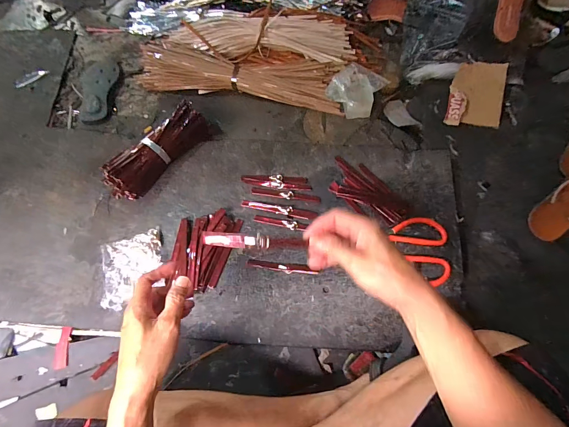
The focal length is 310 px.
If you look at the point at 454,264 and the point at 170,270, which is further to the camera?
the point at 454,264

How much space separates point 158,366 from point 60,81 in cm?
89.0

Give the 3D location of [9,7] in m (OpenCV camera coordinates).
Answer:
(-0.901, -0.673, 1.019)

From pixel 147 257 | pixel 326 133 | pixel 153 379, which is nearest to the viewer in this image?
pixel 153 379

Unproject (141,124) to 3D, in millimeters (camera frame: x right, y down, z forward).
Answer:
(-361, -225, 784)

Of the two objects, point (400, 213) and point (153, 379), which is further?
point (400, 213)

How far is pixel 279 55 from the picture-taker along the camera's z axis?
2.727 ft

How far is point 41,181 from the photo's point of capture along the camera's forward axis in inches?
27.22

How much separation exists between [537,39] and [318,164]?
2.361 feet

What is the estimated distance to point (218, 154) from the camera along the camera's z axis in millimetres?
703

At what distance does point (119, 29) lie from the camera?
958 mm

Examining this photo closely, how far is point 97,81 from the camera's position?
84.8 centimetres

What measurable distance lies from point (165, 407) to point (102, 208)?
44.9 centimetres

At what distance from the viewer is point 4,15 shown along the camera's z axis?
1.011m

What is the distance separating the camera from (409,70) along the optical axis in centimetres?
77.9

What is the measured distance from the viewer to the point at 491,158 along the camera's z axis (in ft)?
2.291

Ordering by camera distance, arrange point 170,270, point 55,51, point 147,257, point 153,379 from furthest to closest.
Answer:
point 55,51, point 147,257, point 170,270, point 153,379

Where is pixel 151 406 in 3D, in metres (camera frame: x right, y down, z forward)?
(-0.136, 0.197, 0.317)

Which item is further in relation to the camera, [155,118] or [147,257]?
[155,118]

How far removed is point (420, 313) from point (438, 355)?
0.046 m

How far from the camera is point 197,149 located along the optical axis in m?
0.716

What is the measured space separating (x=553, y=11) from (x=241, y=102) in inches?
32.67

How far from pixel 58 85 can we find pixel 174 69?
13.27 inches
